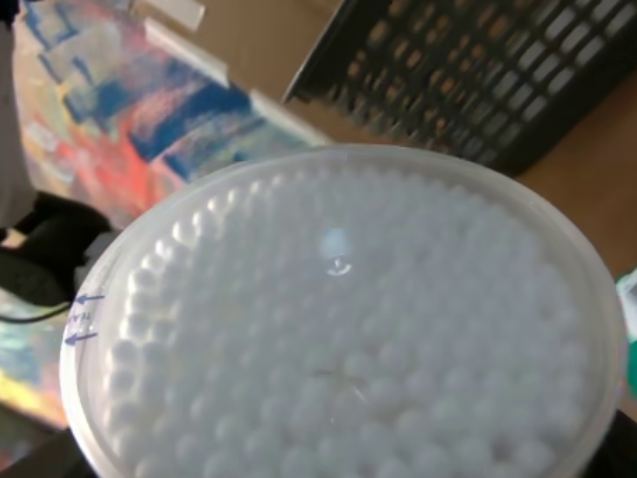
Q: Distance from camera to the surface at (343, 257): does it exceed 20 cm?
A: no
